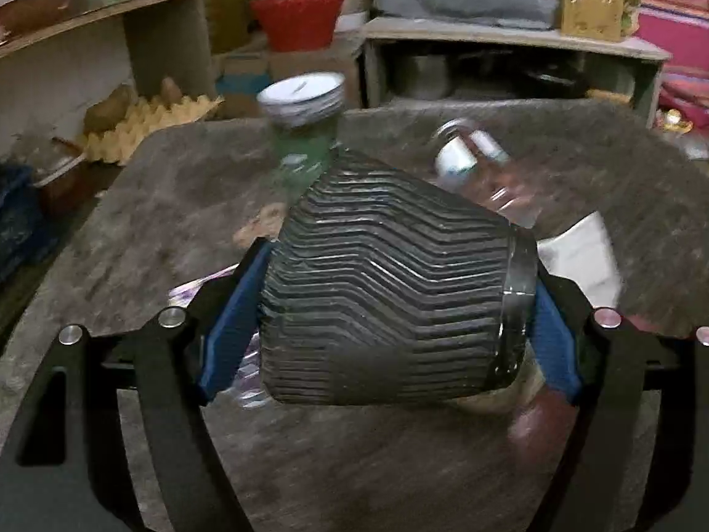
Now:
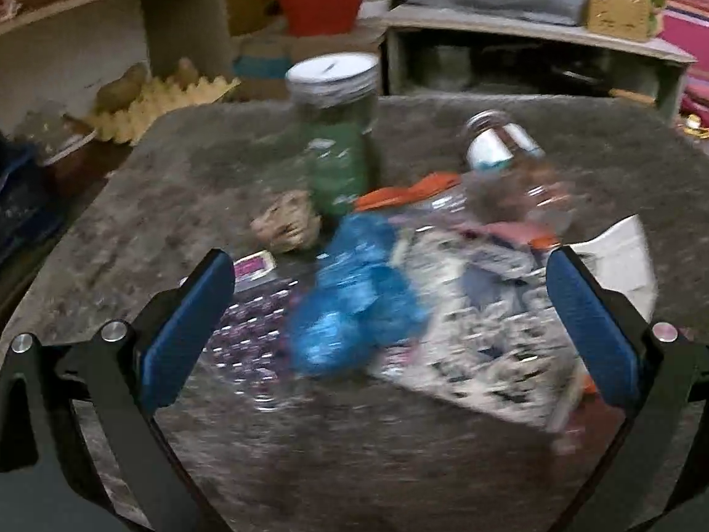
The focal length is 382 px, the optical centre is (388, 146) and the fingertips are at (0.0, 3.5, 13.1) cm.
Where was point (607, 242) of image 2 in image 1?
[569, 239]
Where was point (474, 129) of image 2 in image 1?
[442, 138]
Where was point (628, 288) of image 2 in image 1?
[591, 282]
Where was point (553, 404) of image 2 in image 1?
[516, 393]
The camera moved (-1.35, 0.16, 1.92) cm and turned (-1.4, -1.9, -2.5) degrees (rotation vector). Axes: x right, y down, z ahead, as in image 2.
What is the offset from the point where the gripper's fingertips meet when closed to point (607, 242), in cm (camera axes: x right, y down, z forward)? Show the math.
Same point in image 1: (569, 239)
Lens distortion: too large to triangulate
Depth ~ 21.7 cm
Right of the camera ~ 14.5 cm
Down from the camera ~ 6.4 cm
Offset = (right, down, depth) - fingertips = (14.5, 6.4, 21.7) - (0.0, 3.5, 13.1) = (14.5, 2.9, 8.6) cm
Is that point where the fingertips would close? no
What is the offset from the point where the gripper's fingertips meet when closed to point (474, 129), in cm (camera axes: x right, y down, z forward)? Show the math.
Same point in image 1: (442, 138)
Lens distortion: small
With the camera's turn undone = (442, 138) rotated by (1.4, 1.9, 2.5) degrees = (456, 131)
Disparity in x = 456 - 474 = -18 px
Pixels from centre = 456 - 388 = 68 px
Depth = (focal length * move right - pixels from centre * move ahead) / disparity = (382 * (-1.35) - 68 * 1.92) / (-18) = (-515.7 - 130.56) / (-18) = -646.26 / (-18) = 35.9 cm
Right of the camera = (x - centre x) * depth / focal length = (474 - 388) * 35.9 / 382 = 8.1 cm
Down from the camera = (y - centre y) * depth / focal length = (129 - 146) * 35.9 / 382 = -1.6 cm
Offset = (right, down, depth) - fingertips = (8.1, -1.6, 35.9) - (0.0, 3.5, 13.1) = (8.1, -5.1, 22.8) cm
Is that point where the fingertips would close? no
